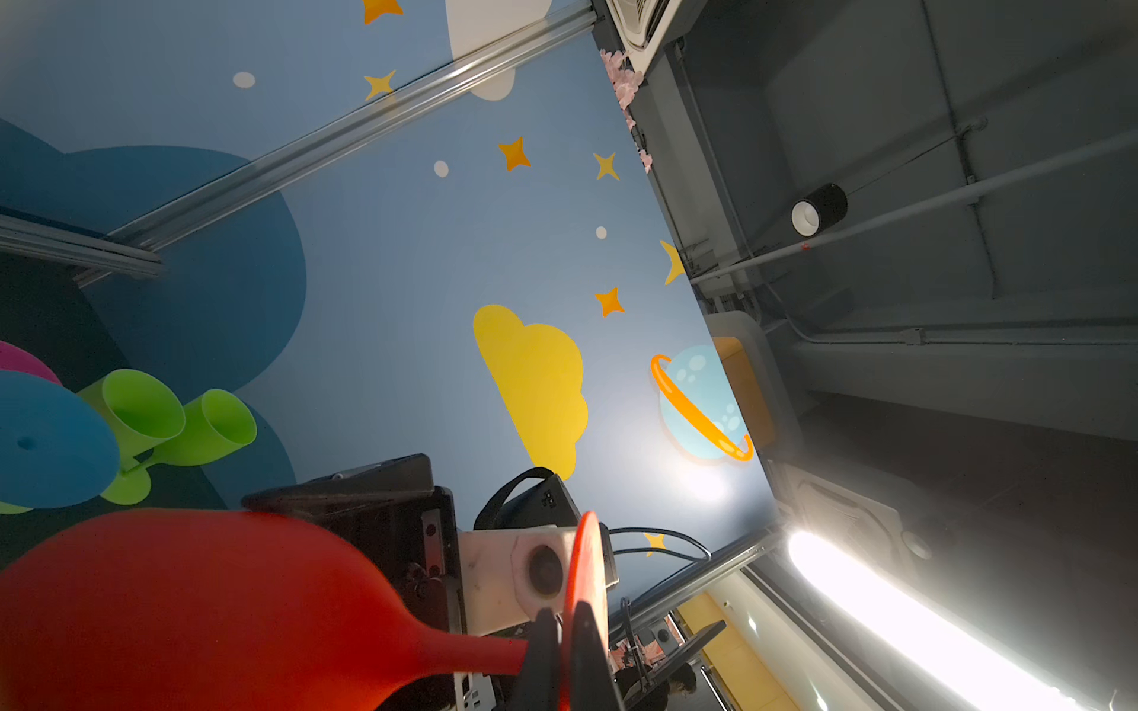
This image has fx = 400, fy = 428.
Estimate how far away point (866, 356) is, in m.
2.29
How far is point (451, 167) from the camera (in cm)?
71.0
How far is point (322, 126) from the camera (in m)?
0.64
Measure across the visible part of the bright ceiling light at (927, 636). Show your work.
Actual size ≈ 7.2 cm
Edge pixels: (912, 661), (941, 617)
Size in the image = √((941 - 912)² + (661 - 617)²) = 53 px
